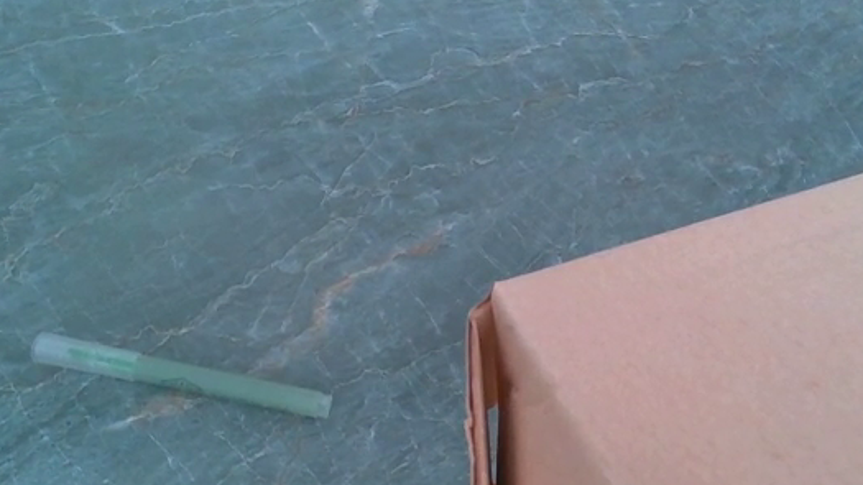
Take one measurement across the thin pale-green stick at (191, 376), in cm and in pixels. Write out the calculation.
True size ≈ 12.2 cm
Edges: (32, 345), (331, 405)
Size in the image = √((331 - 32)² + (405 - 345)²) = 305 px
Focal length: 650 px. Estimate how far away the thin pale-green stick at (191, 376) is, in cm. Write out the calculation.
Depth = focal length × true size / size in the image = 650 × 12.2 / 305 = 26.0 cm
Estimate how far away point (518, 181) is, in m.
0.36
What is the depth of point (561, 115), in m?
0.39
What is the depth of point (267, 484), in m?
0.27
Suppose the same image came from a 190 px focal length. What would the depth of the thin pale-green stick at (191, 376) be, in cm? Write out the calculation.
Depth = focal length × true size / size in the image = 190 × 12.2 / 305 = 7.6 cm
